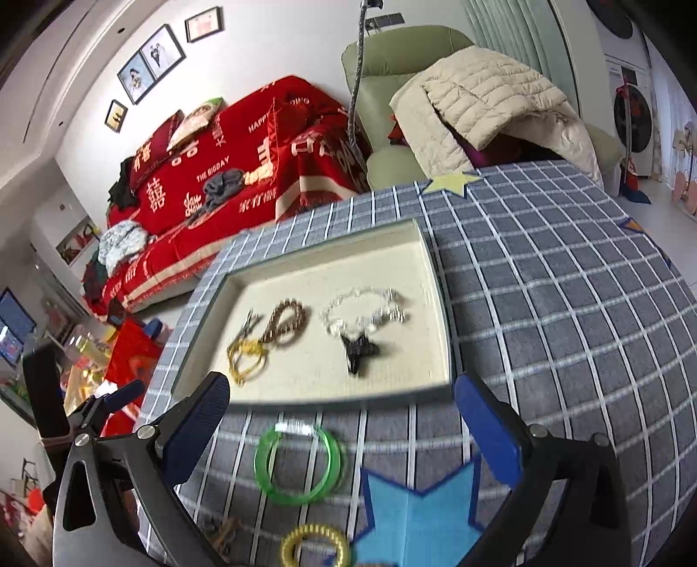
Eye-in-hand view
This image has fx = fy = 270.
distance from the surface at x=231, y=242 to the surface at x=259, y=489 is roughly 51.1 cm
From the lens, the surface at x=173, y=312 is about 158.3 cm away.
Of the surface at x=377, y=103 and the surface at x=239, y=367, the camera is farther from the surface at x=377, y=103.
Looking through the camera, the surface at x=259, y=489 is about 17.8 cm away.
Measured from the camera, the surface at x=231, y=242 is 56.2 cm away.
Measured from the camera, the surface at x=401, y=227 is 30.8 cm away.
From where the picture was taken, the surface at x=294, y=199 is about 94.9 cm away.
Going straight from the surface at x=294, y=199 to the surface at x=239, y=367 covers 80.3 cm.
